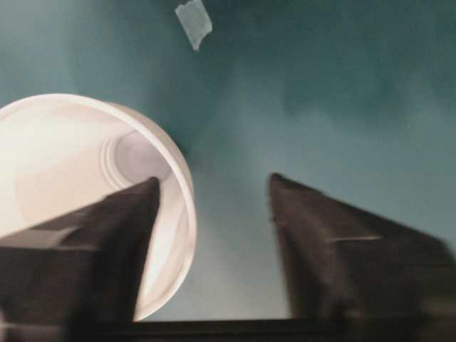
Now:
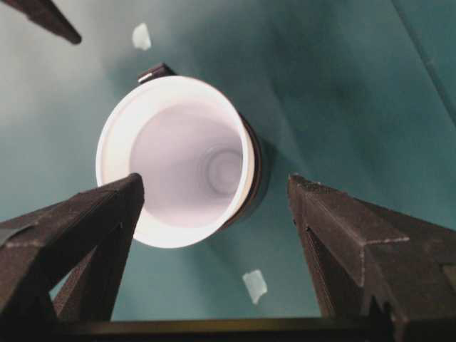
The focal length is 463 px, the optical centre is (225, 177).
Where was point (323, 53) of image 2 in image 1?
out of view
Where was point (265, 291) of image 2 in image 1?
[210, 29]
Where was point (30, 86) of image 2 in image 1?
out of view
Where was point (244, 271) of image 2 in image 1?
[177, 1]
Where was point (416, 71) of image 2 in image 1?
out of view
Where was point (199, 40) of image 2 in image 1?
out of view
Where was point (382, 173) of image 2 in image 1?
out of view
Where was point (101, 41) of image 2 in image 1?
out of view
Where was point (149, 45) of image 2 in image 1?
out of view
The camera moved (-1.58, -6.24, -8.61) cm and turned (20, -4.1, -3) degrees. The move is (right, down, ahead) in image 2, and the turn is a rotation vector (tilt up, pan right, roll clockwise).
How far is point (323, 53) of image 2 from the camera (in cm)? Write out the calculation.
Same point in image 1: out of view, so can't triangulate
Depth ≈ 28.9 cm
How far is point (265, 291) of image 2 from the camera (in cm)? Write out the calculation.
Same point in image 1: (210, 29)
Lens distortion: small
With the camera's turn undone = (210, 29) rotated by (-20, 4.1, 3) degrees = (247, 196)
Shift in y = 196 - 291 = -95 px
Pixels from centre = 196 - 177 = 19 px
Depth = (focal length · move down - pixels from centre · move ahead) / shift = (463 · (-6.24) - 19 · (-8.61)) / (-95) = (-2889.12 - (-163.59)) / (-95) = -2725.53 / (-95) = 28.7 cm
